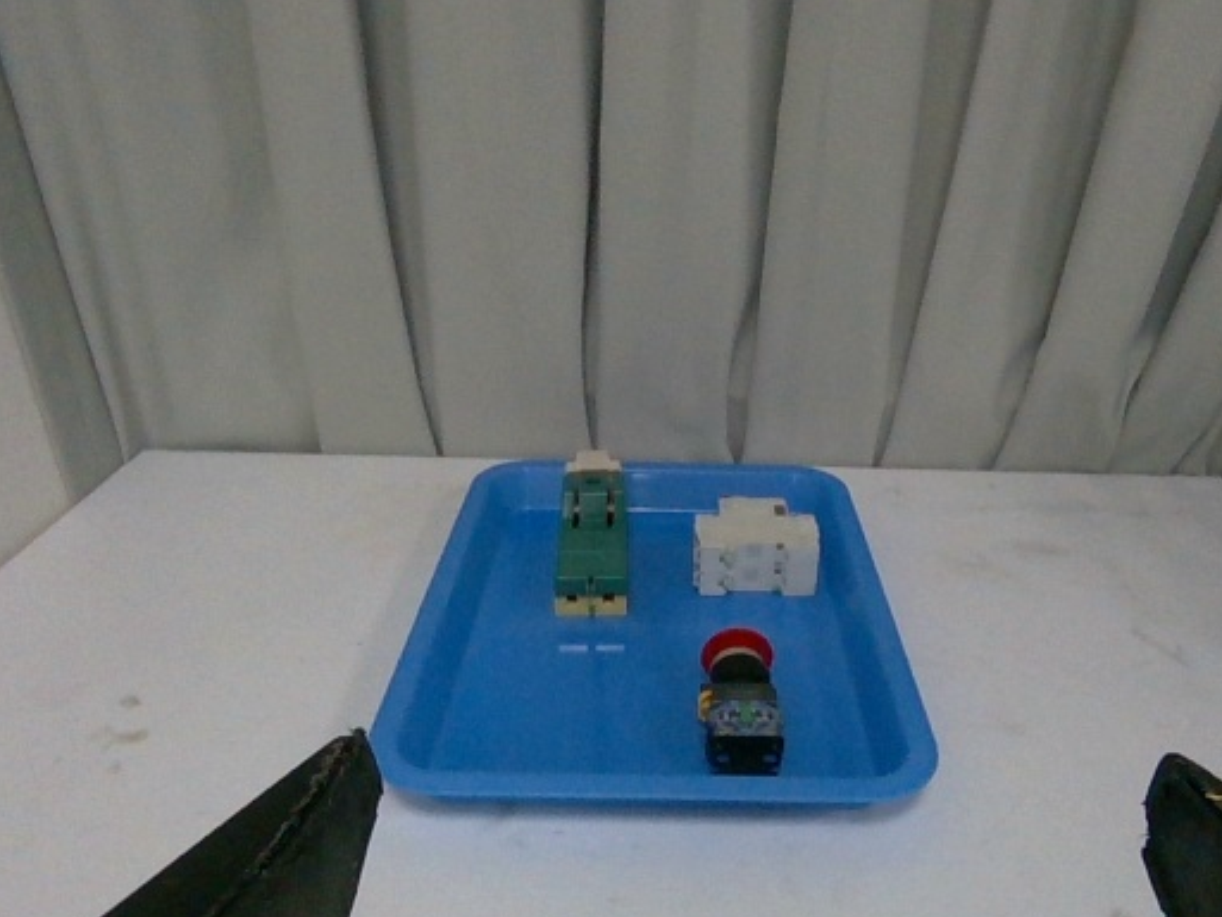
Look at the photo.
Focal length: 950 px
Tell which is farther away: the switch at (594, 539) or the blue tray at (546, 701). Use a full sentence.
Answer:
Of the two, the switch at (594, 539) and the blue tray at (546, 701), the farther is the switch.
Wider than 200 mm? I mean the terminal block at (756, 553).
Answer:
no
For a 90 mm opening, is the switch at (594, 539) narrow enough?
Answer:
yes
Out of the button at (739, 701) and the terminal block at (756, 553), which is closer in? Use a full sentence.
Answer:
Looking at the button at (739, 701) and the terminal block at (756, 553), the camera sits closer to the button.
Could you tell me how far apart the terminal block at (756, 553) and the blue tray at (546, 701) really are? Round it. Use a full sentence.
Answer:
The terminal block at (756, 553) and the blue tray at (546, 701) are 16 cm apart.
